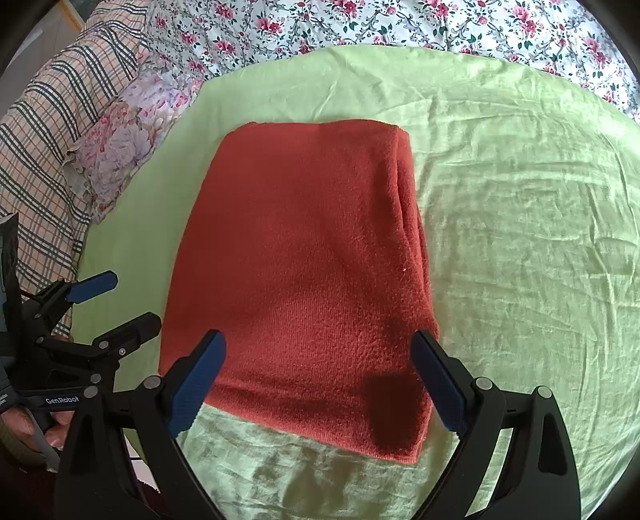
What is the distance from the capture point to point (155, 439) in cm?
4.3

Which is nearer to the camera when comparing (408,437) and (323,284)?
(408,437)

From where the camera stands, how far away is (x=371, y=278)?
149 mm

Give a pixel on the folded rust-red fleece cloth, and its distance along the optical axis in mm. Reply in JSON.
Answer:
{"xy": [296, 280], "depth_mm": 164}

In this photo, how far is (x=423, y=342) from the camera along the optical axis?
0.316 ft

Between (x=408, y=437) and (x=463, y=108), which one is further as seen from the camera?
(x=463, y=108)

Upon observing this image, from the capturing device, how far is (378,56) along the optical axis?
266 mm

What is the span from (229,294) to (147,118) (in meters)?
0.581

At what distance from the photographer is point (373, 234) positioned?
164mm

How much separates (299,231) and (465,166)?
0.180 meters

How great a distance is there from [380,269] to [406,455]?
0.113 m

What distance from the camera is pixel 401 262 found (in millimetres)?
146

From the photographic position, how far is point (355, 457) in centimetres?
13.1

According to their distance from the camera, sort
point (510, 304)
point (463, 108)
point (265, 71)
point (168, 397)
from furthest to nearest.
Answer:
1. point (265, 71)
2. point (463, 108)
3. point (510, 304)
4. point (168, 397)

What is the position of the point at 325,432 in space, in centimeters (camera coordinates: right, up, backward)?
(0.5, -10.1, -12.3)

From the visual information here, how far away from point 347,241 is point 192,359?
122 millimetres

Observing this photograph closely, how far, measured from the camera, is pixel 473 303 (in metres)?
0.152

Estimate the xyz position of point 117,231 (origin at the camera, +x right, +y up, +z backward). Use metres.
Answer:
(-0.405, 0.066, -0.374)
